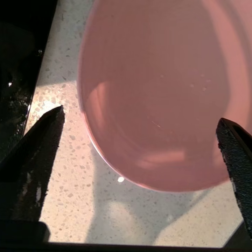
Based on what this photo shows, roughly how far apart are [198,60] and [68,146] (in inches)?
4.62

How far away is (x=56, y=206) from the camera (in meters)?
0.194

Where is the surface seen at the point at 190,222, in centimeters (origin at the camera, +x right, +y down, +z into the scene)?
(7.3, 11.0, 26.1)

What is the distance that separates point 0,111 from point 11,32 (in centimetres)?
5.1

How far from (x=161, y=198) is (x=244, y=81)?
132mm

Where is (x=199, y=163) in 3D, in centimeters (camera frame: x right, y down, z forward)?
(6.9, 3.6, 21.6)

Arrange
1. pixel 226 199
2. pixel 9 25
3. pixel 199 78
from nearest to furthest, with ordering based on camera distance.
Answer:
1. pixel 9 25
2. pixel 199 78
3. pixel 226 199

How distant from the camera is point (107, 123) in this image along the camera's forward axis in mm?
168

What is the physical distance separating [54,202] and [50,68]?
0.111 m

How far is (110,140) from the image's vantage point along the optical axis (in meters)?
0.174

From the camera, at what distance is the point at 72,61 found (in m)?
0.154

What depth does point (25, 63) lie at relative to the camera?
5.69 inches

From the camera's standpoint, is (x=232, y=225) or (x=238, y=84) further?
(x=232, y=225)

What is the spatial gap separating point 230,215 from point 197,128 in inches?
5.83

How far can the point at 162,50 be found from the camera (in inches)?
6.36

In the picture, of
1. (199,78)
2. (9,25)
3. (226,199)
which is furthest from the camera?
(226,199)

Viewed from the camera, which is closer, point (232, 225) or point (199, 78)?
point (199, 78)

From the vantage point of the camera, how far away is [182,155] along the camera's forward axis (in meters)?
0.209

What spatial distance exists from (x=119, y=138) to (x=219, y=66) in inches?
3.80

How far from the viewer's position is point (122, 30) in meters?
0.146

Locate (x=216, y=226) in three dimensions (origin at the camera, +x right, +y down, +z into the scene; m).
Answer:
(0.111, 0.124, 0.282)

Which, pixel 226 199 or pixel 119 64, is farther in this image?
pixel 226 199

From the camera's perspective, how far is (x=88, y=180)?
7.57 inches
